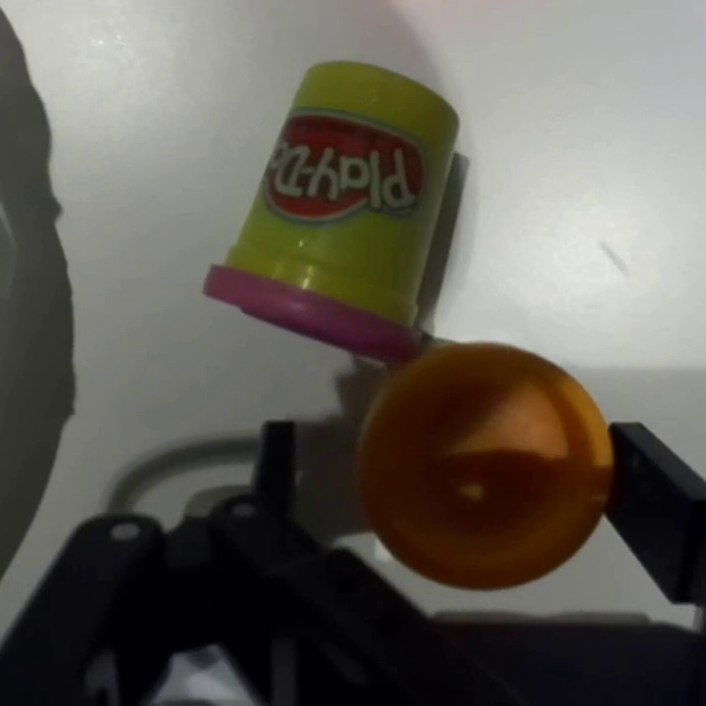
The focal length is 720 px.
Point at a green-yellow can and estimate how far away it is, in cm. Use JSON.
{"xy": [323, 268], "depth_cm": 14.2}
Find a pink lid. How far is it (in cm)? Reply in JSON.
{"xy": [283, 305], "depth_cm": 14.3}
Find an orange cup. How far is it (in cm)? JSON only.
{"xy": [484, 454], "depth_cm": 15.3}
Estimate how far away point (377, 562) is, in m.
0.210
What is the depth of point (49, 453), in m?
0.204
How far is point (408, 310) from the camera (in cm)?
15.3
